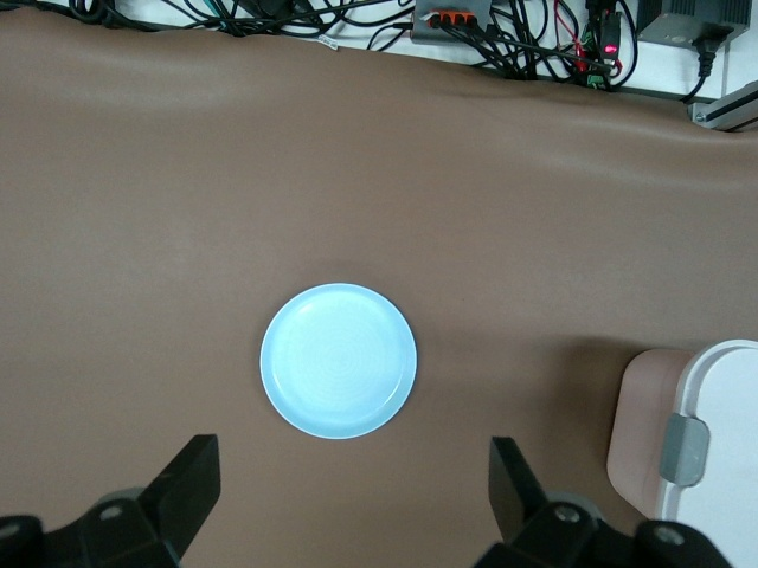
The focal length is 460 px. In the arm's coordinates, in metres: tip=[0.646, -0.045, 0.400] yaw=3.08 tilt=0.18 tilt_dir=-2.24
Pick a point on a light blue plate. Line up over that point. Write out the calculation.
Light blue plate: at (338, 352)
Spot straight below the gripper: (342, 358)
Error right in the picture ≈ -0.006 m
Error up in the picture ≈ 0.009 m
Picture right, in the arm's axes = (cos(yaw), sin(yaw)) = (cos(3.08), sin(3.08)) = (-0.998, 0.062)
Picture up, in the arm's axes = (-sin(yaw), cos(yaw)) = (-0.062, -0.998)
Move = error right · picture right + error up · picture up = -0.006 · (-0.998, 0.062) + 0.009 · (-0.062, -0.998) = (0.005, -0.009) m
New position = tip + move = (0.646, -0.045) + (0.005, -0.009) = (0.651, -0.054) m
Length of the move = √(0.005² + (-0.009)²) = 0.010 m
Already lined up (within 0.02 m)? 0.010 < 0.02, so yes
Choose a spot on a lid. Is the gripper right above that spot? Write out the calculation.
Lid: at (708, 460)
Spot straight below the gripper: (342, 358)
Error right in the picture ≈ 0.349 m
Error up in the picture ≈ -0.095 m
Picture right, in the arm's axes = (cos(yaw), sin(yaw)) = (cos(3.08), sin(3.08)) = (-0.998, 0.062)
Picture up, in the arm's axes = (-sin(yaw), cos(yaw)) = (-0.062, -0.998)
Move = error right · picture right + error up · picture up = 0.349 · (-0.998, 0.062) + (-0.095) · (-0.062, -0.998) = (-0.342, 0.116) m
New position = tip + move = (0.646, -0.045) + (-0.342, 0.116) = (0.304, 0.071) m
Length of the move = √((-0.342)² + 0.116²) = 0.361 m
Lined up (within 0.02 m)? 0.361 ≥ 0.02, so no
